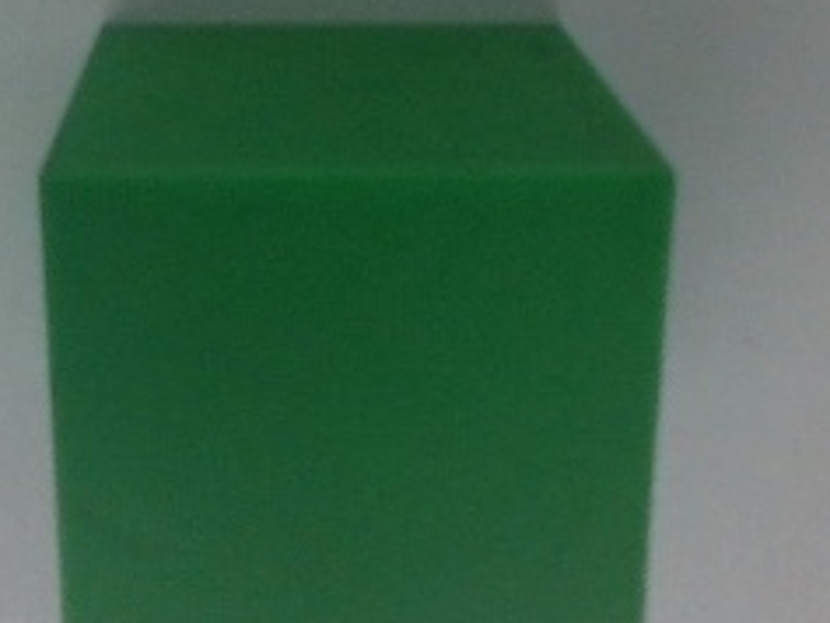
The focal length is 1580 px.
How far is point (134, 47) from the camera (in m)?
0.162
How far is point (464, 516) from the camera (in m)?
0.135
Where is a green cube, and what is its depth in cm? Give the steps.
Position in the image: (358, 372)
Edges: (50, 371), (660, 371)
Span in the image = 660 − 50 = 610 px
Real span ≈ 5.1 cm
Depth = focal length × real span ÷ span in the image = 1580 × 5.1 ÷ 610 = 13.2 cm
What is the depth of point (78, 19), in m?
0.169
